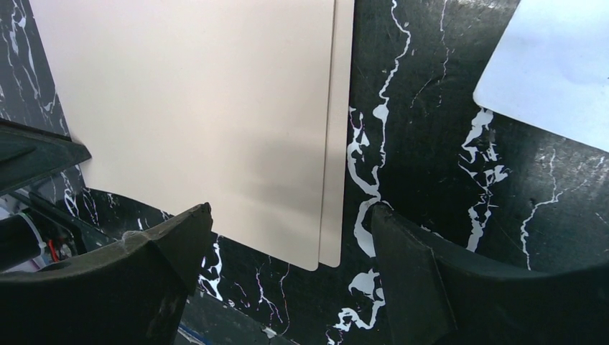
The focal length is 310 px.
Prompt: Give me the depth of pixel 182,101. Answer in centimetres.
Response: 20.1 cm or so.

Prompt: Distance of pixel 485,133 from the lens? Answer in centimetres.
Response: 12.1 cm, roughly.

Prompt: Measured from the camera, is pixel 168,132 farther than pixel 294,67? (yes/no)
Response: yes

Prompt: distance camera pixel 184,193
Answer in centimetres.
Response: The camera is 23.4 cm from pixel 184,193.

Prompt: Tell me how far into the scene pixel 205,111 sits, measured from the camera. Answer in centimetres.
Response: It's about 19.4 cm away.

